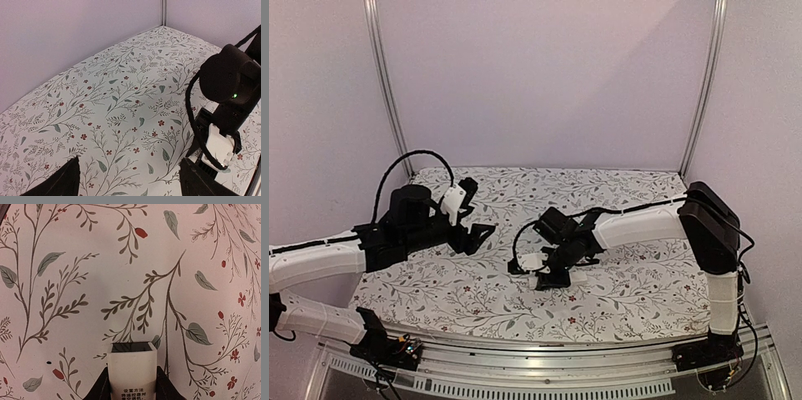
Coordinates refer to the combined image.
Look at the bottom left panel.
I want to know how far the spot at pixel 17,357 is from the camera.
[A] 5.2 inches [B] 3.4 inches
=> B
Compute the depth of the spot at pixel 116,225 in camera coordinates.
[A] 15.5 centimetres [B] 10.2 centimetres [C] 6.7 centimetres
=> B
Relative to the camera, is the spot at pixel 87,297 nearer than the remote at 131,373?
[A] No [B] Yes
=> A
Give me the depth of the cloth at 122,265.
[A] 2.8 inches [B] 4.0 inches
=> B
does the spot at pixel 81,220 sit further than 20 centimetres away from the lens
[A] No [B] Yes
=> A
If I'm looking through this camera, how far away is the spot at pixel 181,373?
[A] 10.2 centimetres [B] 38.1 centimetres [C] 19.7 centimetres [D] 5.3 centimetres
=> A
